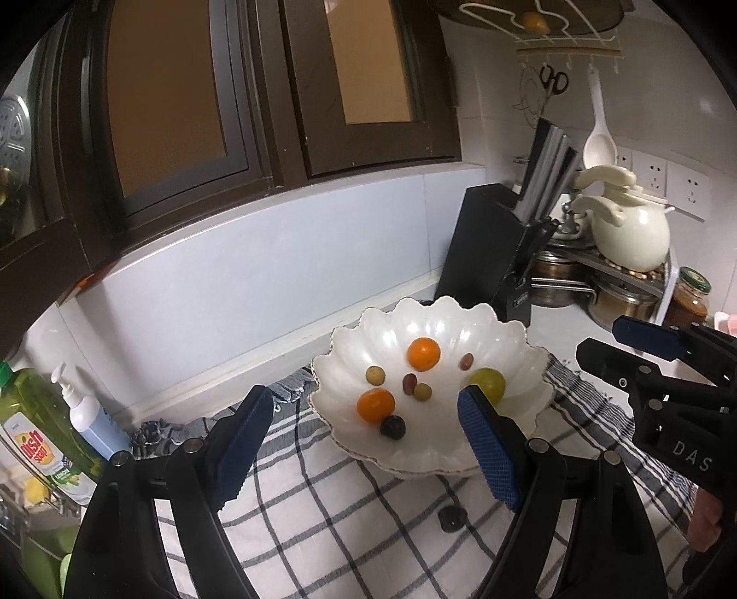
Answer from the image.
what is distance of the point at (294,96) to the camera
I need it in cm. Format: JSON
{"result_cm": 33.0}

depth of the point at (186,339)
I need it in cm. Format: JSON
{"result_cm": 33.2}

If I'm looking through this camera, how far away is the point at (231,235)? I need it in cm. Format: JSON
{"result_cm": 31.5}

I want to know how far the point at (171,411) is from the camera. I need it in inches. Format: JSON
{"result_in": 13.1}

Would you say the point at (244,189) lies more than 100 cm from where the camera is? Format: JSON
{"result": false}

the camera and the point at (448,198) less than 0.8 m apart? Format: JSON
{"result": true}

